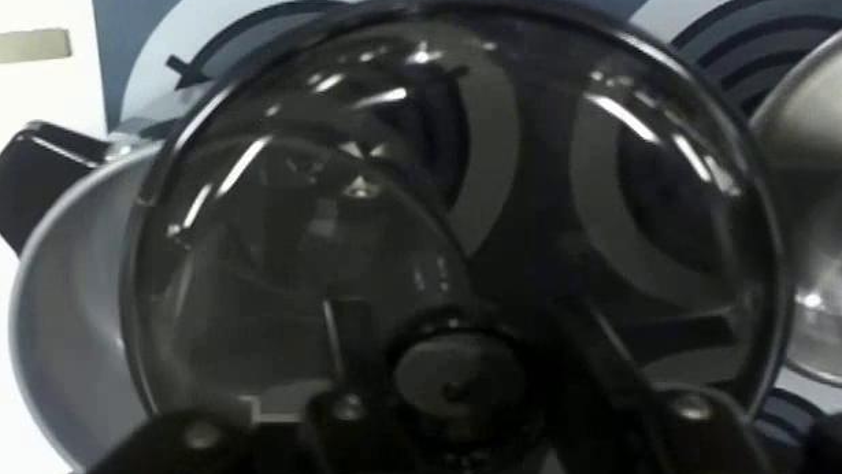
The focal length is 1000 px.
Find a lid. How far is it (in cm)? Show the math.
Position in the image: (463, 162)
Edges: (175, 131), (774, 369)
Apparent size = sqrt((774 - 175)^2 + (369 - 131)^2) = 645 px
True size: about 11.0 cm
Distance = focal length * true size / apparent size = 1000 * 11.0 / 645 = 17.1 cm
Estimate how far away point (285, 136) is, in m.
0.164
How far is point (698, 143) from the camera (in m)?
0.157
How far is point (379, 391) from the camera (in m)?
0.134
